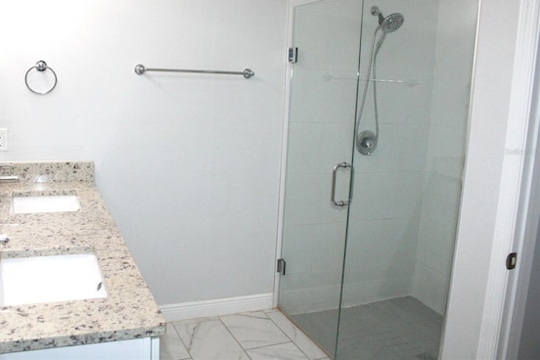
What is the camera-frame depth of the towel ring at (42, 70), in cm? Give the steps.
Edge pixels: (28, 68), (52, 91)
Real size across the line of sight ≈ 16.9 cm
Apparent size = √((52 − 28)² + (91 − 68)²) = 33 px
Focal length ≈ 500 px
Distance from the camera = focal length × real size / apparent size = 500 × 16.9 / 33 = 256.1 cm
